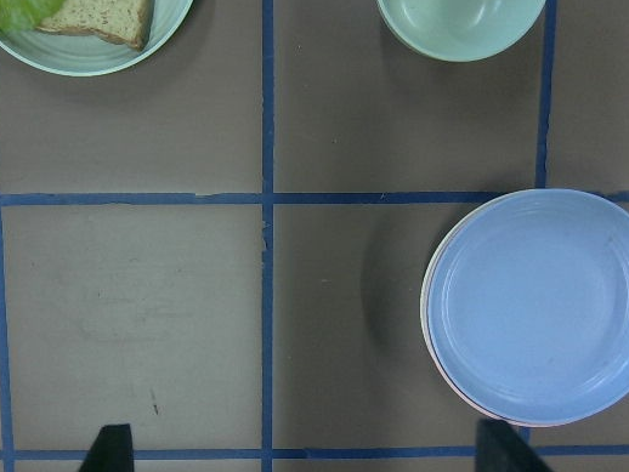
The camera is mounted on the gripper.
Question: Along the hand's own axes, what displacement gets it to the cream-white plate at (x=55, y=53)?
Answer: 0.184 metres to the left / 0.171 metres up / 0.331 metres forward.

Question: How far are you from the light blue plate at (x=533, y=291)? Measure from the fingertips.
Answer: Roughly 0.415 metres.

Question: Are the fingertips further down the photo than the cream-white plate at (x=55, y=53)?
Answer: Yes.

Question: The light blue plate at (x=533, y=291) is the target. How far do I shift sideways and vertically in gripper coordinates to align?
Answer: 0.232 metres to the right / 0.034 metres down.

